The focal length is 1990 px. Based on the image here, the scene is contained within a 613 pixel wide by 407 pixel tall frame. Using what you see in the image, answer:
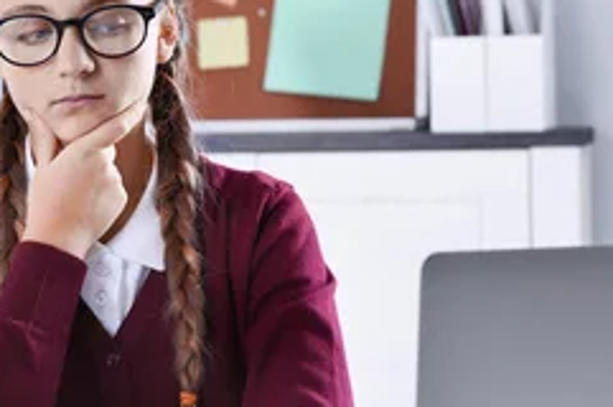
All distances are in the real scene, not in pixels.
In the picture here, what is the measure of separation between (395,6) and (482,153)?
500mm

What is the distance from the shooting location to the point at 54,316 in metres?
1.77

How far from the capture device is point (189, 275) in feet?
6.12

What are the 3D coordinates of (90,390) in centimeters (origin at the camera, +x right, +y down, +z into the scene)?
(-21, 18, 188)

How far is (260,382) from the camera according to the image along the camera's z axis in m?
1.81

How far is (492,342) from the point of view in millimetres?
1207

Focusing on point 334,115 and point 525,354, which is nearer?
point 525,354

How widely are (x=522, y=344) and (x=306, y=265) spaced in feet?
2.32

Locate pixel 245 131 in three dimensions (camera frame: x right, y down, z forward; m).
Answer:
(-0.12, -0.14, 3.94)

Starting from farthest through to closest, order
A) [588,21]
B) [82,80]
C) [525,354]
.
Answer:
1. [588,21]
2. [82,80]
3. [525,354]

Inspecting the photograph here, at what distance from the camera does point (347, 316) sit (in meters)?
3.61

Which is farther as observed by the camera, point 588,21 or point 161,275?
point 588,21

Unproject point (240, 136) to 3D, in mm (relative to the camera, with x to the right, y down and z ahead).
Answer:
(-124, -127, 3747)

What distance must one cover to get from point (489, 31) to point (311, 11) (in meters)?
0.43

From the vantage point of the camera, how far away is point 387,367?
361cm

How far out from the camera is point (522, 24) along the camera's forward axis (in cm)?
373

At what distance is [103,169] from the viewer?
71.6 inches

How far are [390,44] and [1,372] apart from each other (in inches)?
90.5

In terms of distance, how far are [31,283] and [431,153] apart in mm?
1882

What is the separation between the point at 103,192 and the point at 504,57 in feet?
6.37

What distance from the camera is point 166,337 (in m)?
1.87

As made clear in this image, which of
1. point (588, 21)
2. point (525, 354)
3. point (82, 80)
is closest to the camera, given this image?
point (525, 354)
